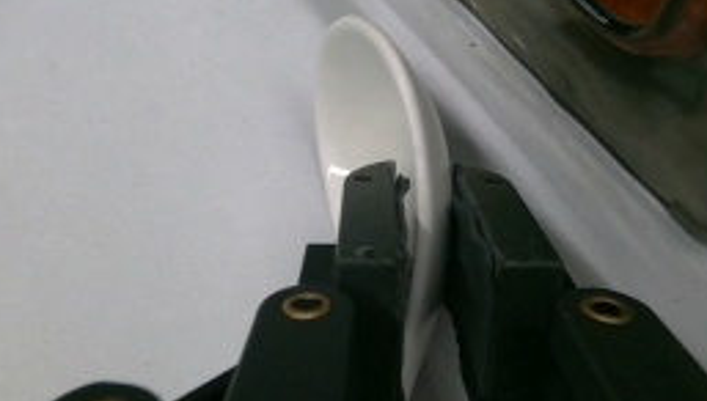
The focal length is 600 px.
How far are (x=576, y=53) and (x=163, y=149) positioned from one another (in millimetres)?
90

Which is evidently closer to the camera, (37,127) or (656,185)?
(656,185)

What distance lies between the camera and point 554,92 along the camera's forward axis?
0.128 metres

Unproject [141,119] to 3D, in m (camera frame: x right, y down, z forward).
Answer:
(-0.049, -0.019, 0.139)

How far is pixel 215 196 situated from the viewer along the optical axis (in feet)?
0.424

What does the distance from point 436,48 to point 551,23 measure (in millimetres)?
31

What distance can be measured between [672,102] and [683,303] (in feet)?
0.126

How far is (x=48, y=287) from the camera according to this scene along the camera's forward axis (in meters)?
0.126

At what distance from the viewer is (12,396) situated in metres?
0.118

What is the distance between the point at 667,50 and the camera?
3.57 inches

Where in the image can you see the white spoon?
(386, 149)

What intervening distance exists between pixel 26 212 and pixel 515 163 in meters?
0.107

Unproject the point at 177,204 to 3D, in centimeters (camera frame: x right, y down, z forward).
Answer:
(-3.8, 0.1, 13.0)

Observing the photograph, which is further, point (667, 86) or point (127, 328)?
point (127, 328)

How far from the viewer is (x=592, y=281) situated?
113mm

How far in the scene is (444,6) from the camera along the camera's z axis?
0.462 feet

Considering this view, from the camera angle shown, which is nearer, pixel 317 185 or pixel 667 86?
pixel 667 86

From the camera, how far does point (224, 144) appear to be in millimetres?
134
